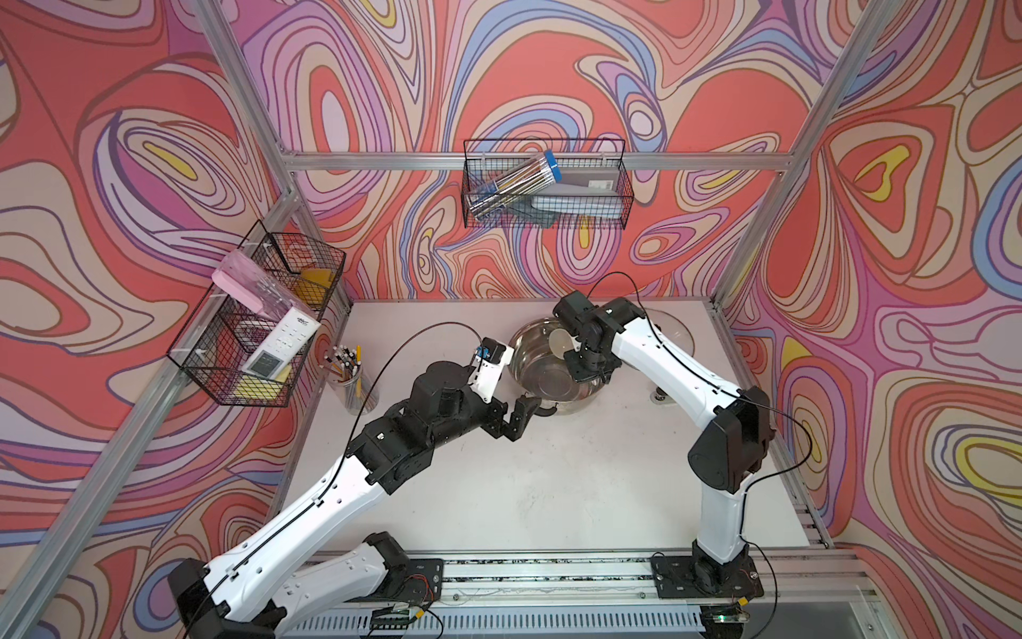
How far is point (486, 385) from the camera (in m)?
0.587
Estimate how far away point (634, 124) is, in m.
0.881
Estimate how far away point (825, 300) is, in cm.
83.6
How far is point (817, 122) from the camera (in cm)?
83.9
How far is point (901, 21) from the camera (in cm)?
68.1
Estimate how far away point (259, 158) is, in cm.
85.7
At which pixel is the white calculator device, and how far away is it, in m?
(291, 334), 0.694 m
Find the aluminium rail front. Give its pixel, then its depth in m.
(845, 577), 0.772 m
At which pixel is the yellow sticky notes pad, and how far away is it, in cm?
(249, 387), 73.6 cm
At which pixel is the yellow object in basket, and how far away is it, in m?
(312, 284), 0.791 m
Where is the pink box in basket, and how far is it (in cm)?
(249, 280), 72.0 cm
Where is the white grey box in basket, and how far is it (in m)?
(580, 191), 0.897 m
